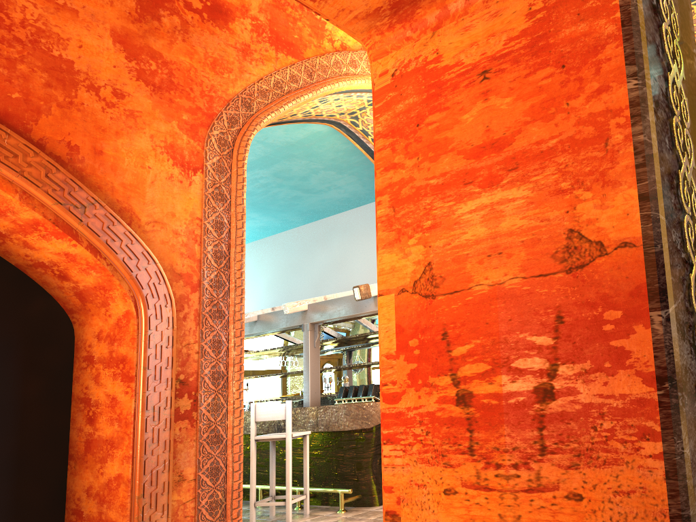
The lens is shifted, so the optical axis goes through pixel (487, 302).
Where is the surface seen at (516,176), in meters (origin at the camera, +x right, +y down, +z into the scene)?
(0.09, -0.43, 1.95)

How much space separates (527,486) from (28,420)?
3.53 m

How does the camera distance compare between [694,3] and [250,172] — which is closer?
[694,3]

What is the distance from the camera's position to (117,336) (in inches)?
141

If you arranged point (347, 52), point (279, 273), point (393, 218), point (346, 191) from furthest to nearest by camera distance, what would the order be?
1. point (279, 273)
2. point (346, 191)
3. point (347, 52)
4. point (393, 218)

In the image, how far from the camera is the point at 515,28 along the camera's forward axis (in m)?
2.02

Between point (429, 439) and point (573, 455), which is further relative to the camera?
point (429, 439)

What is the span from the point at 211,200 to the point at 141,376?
1.27 m

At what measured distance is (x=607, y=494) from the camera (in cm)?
167

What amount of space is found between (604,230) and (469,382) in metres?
0.68

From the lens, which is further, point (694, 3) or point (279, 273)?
point (279, 273)

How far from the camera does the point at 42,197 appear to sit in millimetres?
3147

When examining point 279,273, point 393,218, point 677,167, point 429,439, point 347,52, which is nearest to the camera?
point 677,167

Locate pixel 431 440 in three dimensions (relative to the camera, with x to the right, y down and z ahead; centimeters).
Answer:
(-19, 49, 204)

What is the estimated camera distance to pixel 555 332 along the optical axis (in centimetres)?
181

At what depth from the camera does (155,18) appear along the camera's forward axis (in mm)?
3832

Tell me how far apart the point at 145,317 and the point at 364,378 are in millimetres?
5651

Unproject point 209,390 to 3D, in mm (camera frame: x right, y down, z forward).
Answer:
(-1812, 577, 3796)

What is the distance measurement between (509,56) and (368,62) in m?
3.86

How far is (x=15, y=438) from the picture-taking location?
3580mm

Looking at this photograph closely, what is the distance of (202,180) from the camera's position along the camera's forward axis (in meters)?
3.97

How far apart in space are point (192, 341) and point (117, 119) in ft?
4.72

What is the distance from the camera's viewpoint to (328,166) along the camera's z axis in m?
7.88
